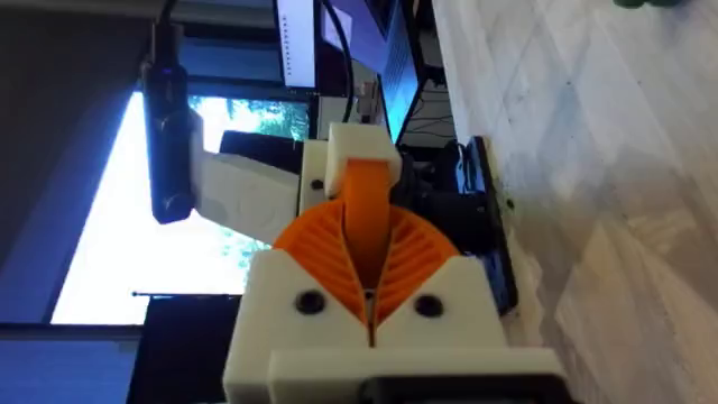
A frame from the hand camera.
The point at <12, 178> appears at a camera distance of 2.71 m.
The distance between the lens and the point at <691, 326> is 0.20 m.
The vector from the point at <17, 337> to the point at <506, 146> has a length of 2.83 m.
